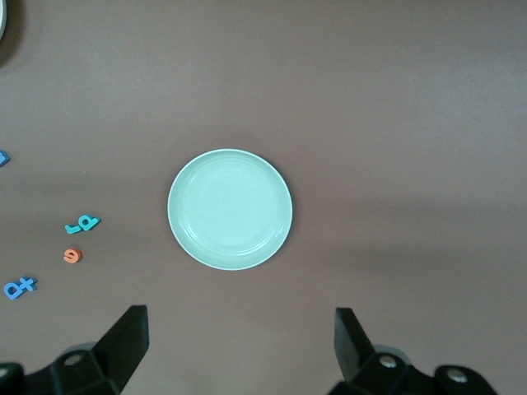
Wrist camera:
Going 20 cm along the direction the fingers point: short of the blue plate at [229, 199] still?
yes
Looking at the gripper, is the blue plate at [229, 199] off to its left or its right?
left
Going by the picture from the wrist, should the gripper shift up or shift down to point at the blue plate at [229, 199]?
up
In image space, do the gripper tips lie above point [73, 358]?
yes
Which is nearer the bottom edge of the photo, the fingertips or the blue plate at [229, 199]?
the fingertips
